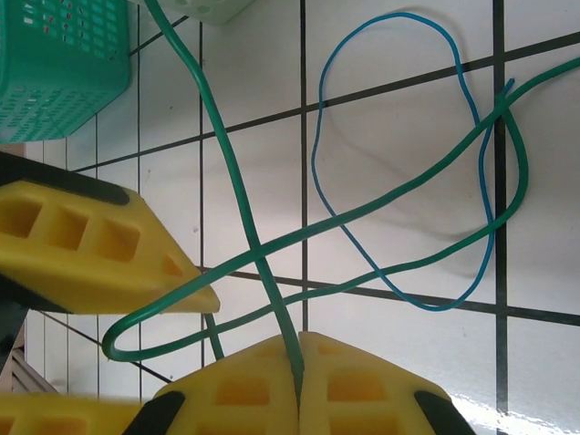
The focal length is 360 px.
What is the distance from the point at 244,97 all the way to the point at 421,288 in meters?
0.164

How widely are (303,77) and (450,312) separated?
0.147 metres

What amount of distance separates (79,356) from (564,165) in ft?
1.674

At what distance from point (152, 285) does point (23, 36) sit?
27.1 centimetres

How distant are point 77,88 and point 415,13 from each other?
0.952 ft

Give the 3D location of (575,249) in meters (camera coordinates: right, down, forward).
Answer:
(0.101, 0.011, 0.126)

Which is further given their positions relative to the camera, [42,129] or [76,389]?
[76,389]

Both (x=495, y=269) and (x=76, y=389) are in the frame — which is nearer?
(x=495, y=269)

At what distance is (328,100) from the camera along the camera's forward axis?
19.6cm

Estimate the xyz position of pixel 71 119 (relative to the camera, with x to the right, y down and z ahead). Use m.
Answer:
(-0.243, -0.108, 0.397)

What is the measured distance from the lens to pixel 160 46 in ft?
1.028

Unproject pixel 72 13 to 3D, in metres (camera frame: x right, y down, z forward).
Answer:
(-0.180, -0.169, 0.297)

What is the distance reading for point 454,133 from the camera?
153mm

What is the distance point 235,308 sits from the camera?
24.6 cm

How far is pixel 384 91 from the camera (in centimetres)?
17.5

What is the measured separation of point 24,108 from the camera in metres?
0.320

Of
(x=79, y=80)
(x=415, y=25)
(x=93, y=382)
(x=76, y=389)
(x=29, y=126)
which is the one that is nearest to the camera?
(x=415, y=25)

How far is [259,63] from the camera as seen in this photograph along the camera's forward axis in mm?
231

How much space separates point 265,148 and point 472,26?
126 mm

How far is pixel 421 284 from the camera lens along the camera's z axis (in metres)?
0.162

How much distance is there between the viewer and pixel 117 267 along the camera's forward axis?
0.090 m

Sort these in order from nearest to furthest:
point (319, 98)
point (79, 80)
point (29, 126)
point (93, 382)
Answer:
point (319, 98)
point (79, 80)
point (29, 126)
point (93, 382)

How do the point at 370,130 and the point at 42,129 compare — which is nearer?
the point at 370,130
